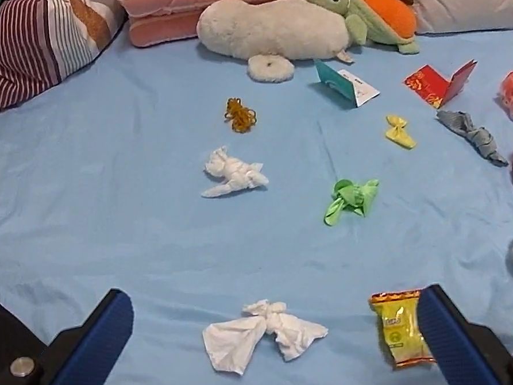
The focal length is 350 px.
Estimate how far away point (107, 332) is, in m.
0.096
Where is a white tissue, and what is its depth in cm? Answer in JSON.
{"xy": [234, 340], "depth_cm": 33.2}
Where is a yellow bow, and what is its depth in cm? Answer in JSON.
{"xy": [398, 130], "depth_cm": 51.8}
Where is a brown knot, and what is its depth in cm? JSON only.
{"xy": [240, 115], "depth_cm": 52.6}
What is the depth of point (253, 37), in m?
0.582
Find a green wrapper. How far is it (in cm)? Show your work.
Pixel: (349, 199)
Edges: (331, 195), (369, 208)
Span in pixels = sqrt((369 - 331)^2 + (208 - 195)^2) = 40 px
Actual span ≈ 5.1 cm
Distance = focal length * actual span / span in pixels = 350 * 5.1 / 40 = 44.6 cm
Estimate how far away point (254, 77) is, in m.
0.593
